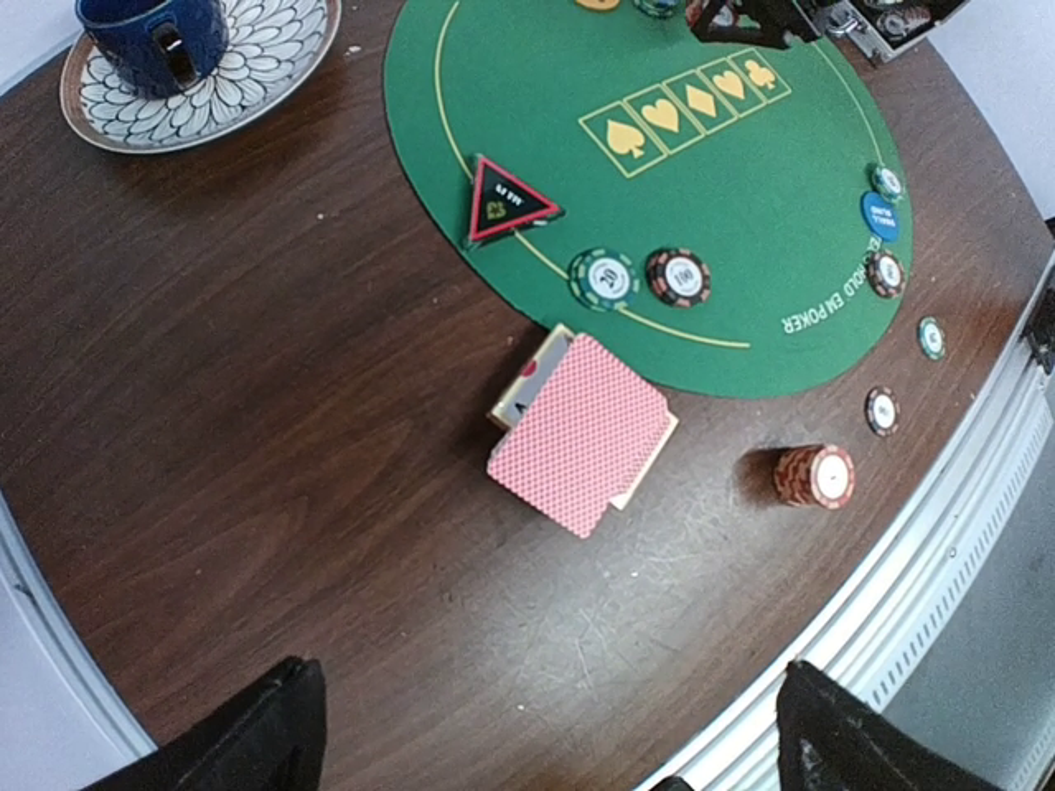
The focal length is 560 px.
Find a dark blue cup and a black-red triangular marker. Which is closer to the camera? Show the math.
Dark blue cup: pixel (162, 45), depth: about 21.2 cm
Black-red triangular marker: pixel (506, 205), depth: about 32.1 cm
Depths: 21.2 < 32.1
Answer: dark blue cup
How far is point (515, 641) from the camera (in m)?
0.301
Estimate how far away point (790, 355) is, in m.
0.370
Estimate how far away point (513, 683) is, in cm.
29.7
